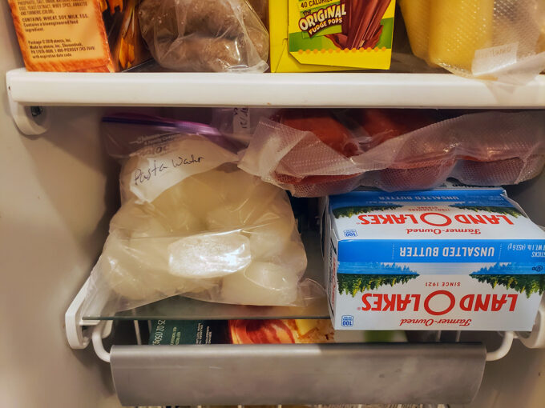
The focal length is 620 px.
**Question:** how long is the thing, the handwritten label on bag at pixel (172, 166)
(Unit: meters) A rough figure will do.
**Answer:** Estimated 0.07 meters.

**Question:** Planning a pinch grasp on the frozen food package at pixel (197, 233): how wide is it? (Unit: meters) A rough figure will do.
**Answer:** About 0.13 meters across.

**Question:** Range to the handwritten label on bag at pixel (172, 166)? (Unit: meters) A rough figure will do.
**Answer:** Somewhere near 0.41 meters.

